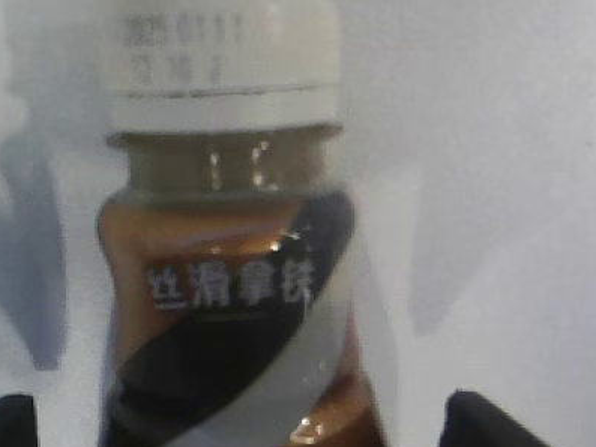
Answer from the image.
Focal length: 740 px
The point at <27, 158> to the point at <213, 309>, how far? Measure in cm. Estimated: 5.3 cm.
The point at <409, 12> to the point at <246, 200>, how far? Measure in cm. Estimated: 5.5 cm.
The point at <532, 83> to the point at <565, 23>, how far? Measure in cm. Estimated: 1.1 cm.
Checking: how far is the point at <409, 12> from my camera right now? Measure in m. About 0.129 m from the camera.
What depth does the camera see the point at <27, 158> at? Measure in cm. 12.4 cm from the camera.
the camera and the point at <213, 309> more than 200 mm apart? nope
